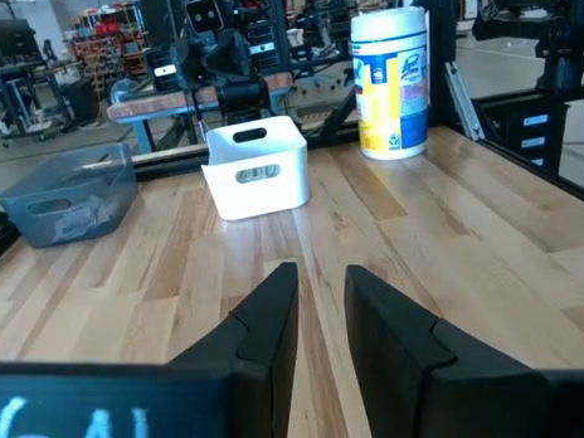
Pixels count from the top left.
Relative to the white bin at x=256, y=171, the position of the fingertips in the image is lower.
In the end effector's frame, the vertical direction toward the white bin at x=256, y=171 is down.
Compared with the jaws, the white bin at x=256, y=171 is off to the left.
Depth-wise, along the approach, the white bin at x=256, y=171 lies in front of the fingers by 40.6 centimetres.
